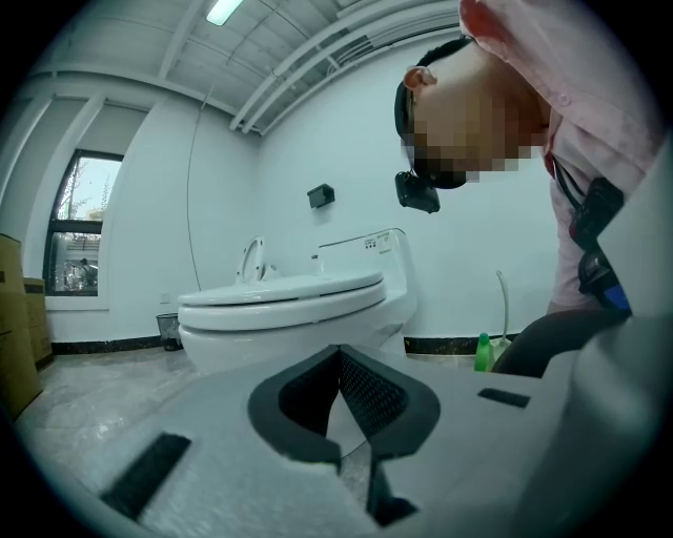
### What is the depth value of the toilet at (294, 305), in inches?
7 in.

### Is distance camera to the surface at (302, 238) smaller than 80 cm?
No.

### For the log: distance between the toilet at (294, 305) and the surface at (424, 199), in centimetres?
25 cm.

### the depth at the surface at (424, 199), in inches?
9 in.

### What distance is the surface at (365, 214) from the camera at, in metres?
0.95 m.

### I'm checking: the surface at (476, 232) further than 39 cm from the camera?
Yes.

